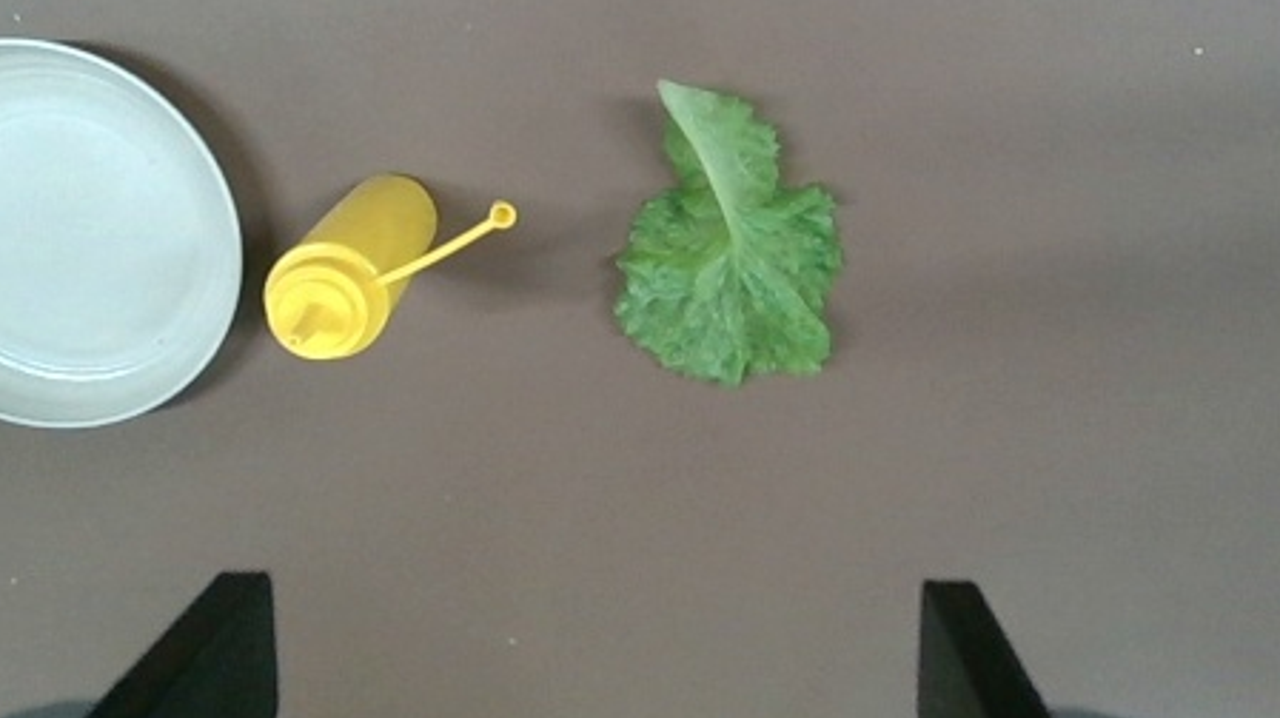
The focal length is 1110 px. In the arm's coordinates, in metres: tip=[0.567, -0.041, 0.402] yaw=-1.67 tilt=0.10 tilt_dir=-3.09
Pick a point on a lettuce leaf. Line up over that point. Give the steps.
Lettuce leaf: pixel (734, 257)
Where the gripper would land: (637, 151)
Offset right in the picture ≈ 0.047 m
Offset up in the picture ≈ -0.051 m
Picture right, in the arm's axes = (cos(yaw), sin(yaw)) = (cos(-1.67), sin(-1.67)) = (-0.099, -0.995)
Picture up, in the arm's axes = (-sin(yaw), cos(yaw)) = (0.995, -0.099)
Move = offset right × picture right + offset up × picture up = 0.047 × (-0.099, -0.995) + (-0.051) × (0.995, -0.099) = (-0.055, -0.042) m
New position = tip + move = (0.567, -0.041) + (-0.055, -0.042) = (0.512, -0.083) m
Length of the move = √((-0.055)² + (-0.042)²) = 0.069 m
Lined up already (within 0.02 m)? 0.069 ≥ 0.02, so no
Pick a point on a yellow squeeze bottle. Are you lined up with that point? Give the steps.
Yellow squeeze bottle: pixel (334, 292)
Where the gripper would land: (637, 151)
Offset right in the picture ≈ -0.113 m
Offset up in the picture ≈ -0.025 m
Picture right, in the arm's axes = (cos(yaw), sin(yaw)) = (cos(-1.67), sin(-1.67)) = (-0.099, -0.995)
Picture up, in the arm's axes = (-sin(yaw), cos(yaw)) = (0.995, -0.099)
Move = offset right × picture right + offset up × picture up = -0.113 × (-0.099, -0.995) + (-0.025) × (0.995, -0.099) = (-0.014, 0.115) m
New position = tip + move = (0.567, -0.041) + (-0.014, 0.115) = (0.553, 0.074) m
Length of the move = √((-0.014)² + 0.115²) = 0.116 m
Lined up (within 0.02 m)? 0.116 ≥ 0.02, so no
